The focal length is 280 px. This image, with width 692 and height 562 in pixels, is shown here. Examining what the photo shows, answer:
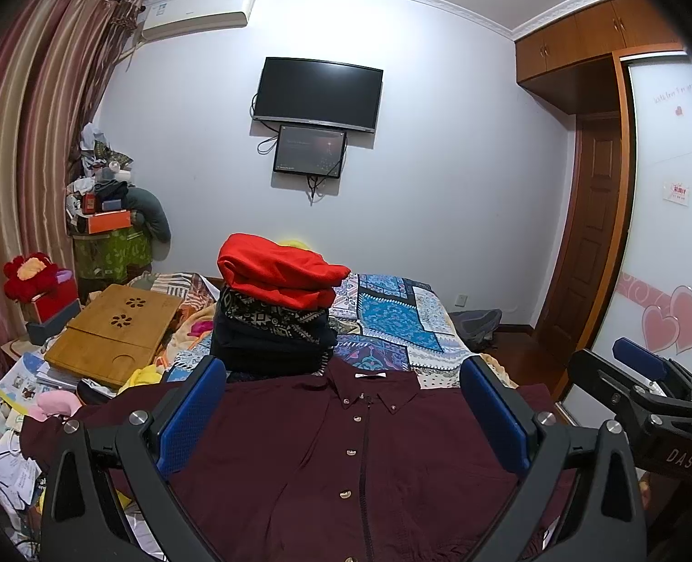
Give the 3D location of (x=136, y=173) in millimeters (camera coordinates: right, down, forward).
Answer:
(-1441, -741, 1430)

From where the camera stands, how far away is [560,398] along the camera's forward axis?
1070 millimetres

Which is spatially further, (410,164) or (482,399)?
(410,164)

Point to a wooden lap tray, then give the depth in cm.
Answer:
(113,327), 62.4 cm

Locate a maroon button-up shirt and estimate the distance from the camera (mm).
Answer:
[342,454], 336 mm

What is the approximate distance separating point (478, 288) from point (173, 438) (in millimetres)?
2190

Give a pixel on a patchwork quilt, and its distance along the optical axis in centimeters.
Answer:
(397, 317), 92.6 centimeters

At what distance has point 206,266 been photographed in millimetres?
1728

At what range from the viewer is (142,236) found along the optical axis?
1443mm

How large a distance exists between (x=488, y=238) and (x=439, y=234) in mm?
411

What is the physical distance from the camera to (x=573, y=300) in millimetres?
1640

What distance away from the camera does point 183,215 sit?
1587mm

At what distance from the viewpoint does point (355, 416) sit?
0.434 metres

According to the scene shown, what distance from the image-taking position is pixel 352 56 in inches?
52.86

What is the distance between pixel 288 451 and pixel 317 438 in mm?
54

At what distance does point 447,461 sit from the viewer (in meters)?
0.314

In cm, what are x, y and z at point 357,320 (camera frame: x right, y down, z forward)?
(3.5, 11.9, 84.9)

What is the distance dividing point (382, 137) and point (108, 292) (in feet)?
5.408

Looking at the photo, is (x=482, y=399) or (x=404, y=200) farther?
(x=404, y=200)

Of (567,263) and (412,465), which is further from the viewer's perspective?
(567,263)
